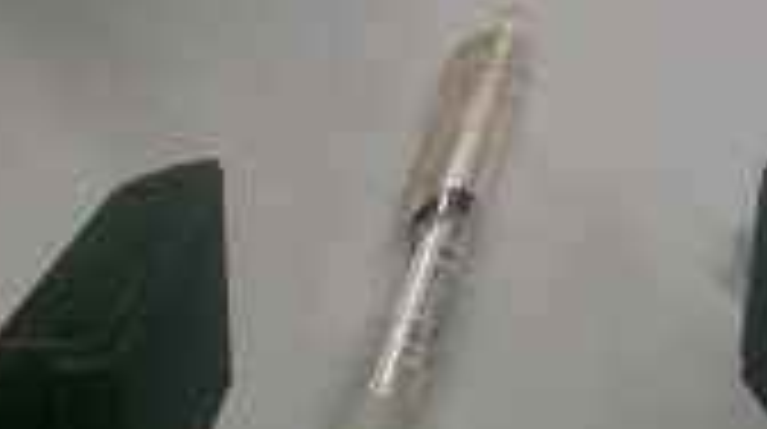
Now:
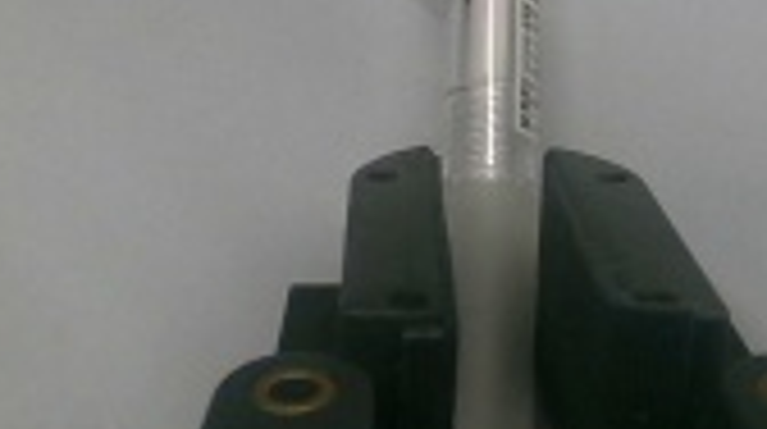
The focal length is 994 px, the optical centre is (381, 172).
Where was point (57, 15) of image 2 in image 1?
hidden
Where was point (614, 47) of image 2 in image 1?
[507, 306]
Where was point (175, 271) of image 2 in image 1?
hidden
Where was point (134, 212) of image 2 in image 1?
hidden
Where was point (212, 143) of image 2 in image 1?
hidden
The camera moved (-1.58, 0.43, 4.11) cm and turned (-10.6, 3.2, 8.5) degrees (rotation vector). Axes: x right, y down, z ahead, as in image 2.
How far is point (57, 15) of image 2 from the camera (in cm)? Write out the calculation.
Match in image 1: hidden, so can't triangulate
Depth ≈ 13.7 cm
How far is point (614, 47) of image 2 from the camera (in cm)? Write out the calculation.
Match in image 1: (507, 306)
Lens distortion: small
Without the rotation = (507, 306) rotated by (10.6, -3.2, -8.5) degrees = (455, 106)
Parallax in x = 455 − 614 = -159 px
Pixels from centre = 455 − 381 = 74 px
Depth = (focal length × move right − pixels from centre × move ahead) / parallax = (994 × (-1.58) − 74 × 4.11) / (-159) = (-1570.52 − 304.14) / (-159) = -1874.66 / (-159) = 11.8 cm
